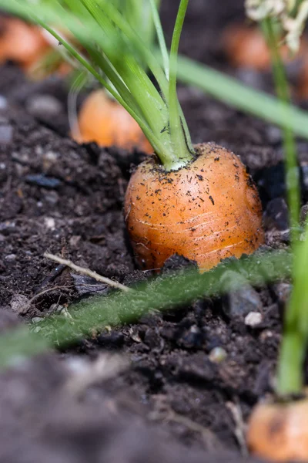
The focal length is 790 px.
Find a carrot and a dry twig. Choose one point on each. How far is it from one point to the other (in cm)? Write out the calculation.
Carrot: pixel (194, 210), depth: about 22.0 cm
Dry twig: pixel (86, 272), depth: about 21.2 cm
Gap across the image: about 3.4 cm
Depth gap = 22.0 - 21.2 = 0.8 cm
Total distance = sqrt(gap across the image^2 + depth gap^2) = sqrt(3.4^2 + 0.8^2) = 3.5 cm
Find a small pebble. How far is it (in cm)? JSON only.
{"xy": [239, 295], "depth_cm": 19.7}
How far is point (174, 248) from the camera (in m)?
0.23
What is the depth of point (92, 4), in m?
0.21
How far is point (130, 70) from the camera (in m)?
0.22
